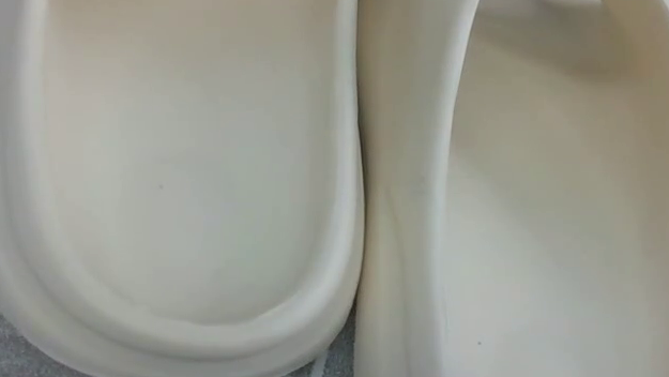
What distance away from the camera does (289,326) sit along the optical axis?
0.713 feet

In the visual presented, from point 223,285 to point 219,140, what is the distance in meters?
0.050

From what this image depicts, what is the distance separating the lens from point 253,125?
0.270m

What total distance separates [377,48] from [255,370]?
0.118 metres

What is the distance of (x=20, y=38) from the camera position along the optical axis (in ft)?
0.788

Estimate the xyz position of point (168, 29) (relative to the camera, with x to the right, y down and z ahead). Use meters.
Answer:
(-0.048, -0.047, 0.294)

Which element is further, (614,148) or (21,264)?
(614,148)

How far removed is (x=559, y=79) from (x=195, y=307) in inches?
6.08

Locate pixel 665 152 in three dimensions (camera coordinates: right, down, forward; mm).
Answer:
(97, -11, 278)

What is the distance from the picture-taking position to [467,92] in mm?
311

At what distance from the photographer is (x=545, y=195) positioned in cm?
28.9

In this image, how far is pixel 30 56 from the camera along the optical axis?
0.776ft

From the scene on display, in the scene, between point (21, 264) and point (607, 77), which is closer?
point (21, 264)

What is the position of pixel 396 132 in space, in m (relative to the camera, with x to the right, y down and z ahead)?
(0.017, -0.015, 0.265)

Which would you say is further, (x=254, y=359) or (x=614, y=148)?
(x=614, y=148)

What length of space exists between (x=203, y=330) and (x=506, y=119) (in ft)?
0.455

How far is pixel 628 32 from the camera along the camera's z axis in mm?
290

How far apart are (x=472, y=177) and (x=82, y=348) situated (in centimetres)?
12.4

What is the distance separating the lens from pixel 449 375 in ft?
0.691

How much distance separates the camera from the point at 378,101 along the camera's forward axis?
28.2 centimetres

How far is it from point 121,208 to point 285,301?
4.9 centimetres
